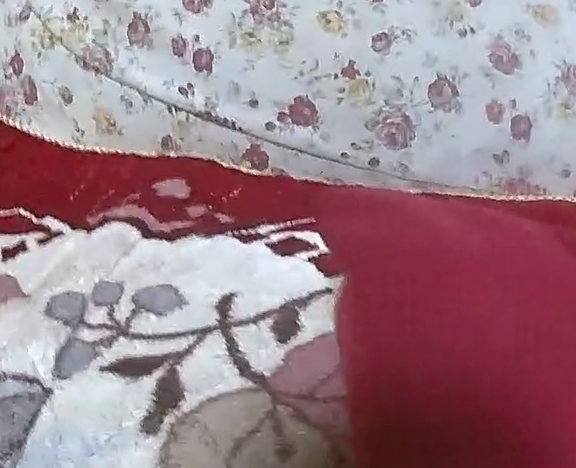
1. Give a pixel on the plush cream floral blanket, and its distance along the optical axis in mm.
(9, 392), 208 millimetres
